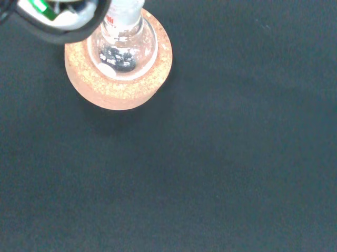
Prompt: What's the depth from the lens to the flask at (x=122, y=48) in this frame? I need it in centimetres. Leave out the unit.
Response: 22.2

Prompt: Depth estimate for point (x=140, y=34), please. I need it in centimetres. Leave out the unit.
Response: 21.6

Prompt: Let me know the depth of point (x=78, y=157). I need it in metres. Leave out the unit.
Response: 0.238

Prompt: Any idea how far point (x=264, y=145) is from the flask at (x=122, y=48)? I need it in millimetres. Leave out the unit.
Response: 154

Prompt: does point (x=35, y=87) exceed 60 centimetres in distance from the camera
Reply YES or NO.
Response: NO.

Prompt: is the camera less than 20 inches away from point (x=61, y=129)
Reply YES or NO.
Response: YES.

